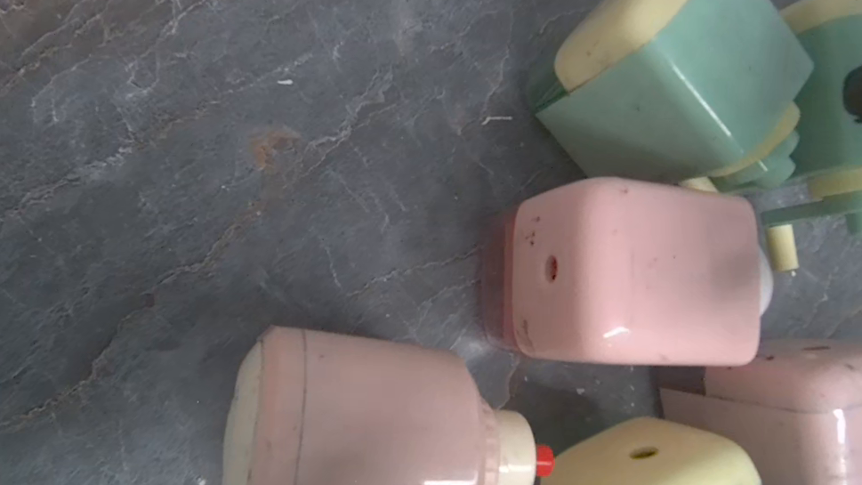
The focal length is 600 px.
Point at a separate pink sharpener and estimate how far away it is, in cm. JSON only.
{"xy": [627, 274], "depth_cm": 17.6}
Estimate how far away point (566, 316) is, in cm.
18.4
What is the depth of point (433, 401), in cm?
15.2
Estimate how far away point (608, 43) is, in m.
0.203
